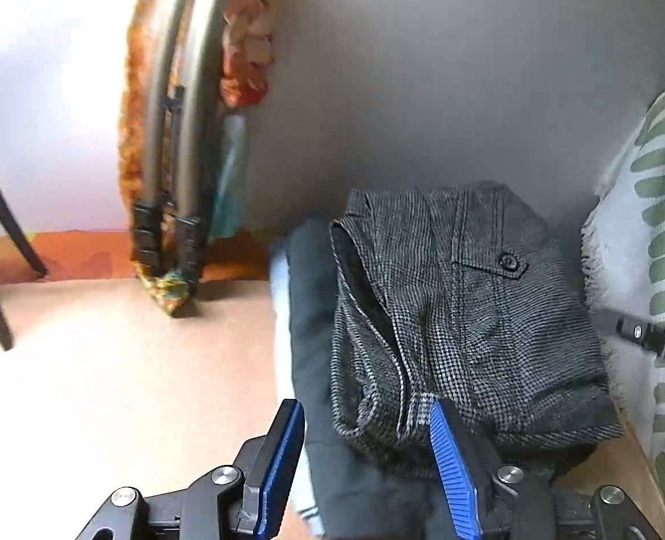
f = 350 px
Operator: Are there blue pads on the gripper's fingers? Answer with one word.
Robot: Yes
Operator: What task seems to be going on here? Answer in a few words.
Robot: Folding or stacking clothes
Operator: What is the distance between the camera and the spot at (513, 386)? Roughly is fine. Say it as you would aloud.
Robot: seventeen centimetres
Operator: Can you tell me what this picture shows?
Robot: A gripper with two blue-padded black fingers reaches toward a grey patterned garment with a button, lying on other folded fabric on a tan surface, with a white and green fabric item at the right.
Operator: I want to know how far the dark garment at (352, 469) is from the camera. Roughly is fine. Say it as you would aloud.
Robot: sixteen centimetres
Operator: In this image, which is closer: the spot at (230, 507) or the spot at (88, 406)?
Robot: the spot at (230, 507)
